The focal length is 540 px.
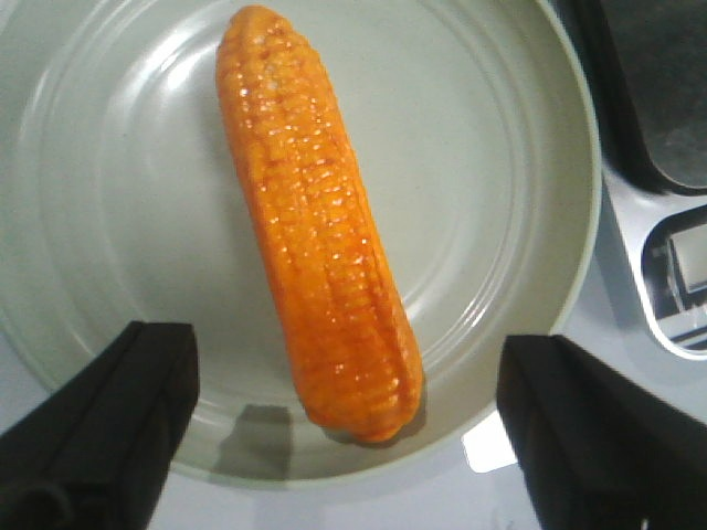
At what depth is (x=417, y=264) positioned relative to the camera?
196mm

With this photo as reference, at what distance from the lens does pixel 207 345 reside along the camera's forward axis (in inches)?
7.24

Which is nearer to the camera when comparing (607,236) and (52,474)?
(52,474)

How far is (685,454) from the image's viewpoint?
0.069 m

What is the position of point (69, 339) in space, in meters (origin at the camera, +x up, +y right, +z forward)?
(-0.030, -0.088, 0.168)

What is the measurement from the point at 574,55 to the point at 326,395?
0.138 m

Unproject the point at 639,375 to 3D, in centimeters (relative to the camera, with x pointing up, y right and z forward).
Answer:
(-5.2, 11.0, 21.1)

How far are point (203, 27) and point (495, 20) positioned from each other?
0.104 m

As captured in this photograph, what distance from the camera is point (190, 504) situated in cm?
18.8

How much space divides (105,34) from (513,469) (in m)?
0.211

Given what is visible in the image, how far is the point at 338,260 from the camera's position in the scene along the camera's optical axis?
0.155 metres

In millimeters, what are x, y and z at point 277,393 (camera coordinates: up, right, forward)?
(-52, -26, 184)

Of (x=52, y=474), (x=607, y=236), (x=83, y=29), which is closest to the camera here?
(x=52, y=474)

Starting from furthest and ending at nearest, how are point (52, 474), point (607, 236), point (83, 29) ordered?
point (607, 236) > point (83, 29) > point (52, 474)

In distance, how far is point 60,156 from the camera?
17.8 cm

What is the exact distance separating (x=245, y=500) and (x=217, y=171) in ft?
0.379

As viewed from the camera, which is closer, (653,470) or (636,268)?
(653,470)

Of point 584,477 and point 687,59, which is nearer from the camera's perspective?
point 584,477

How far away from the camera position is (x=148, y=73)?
18.7 cm

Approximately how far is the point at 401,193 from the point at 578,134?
0.063 metres

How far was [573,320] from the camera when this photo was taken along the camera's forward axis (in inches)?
8.22

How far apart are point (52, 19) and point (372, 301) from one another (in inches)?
5.32

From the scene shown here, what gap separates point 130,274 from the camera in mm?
182
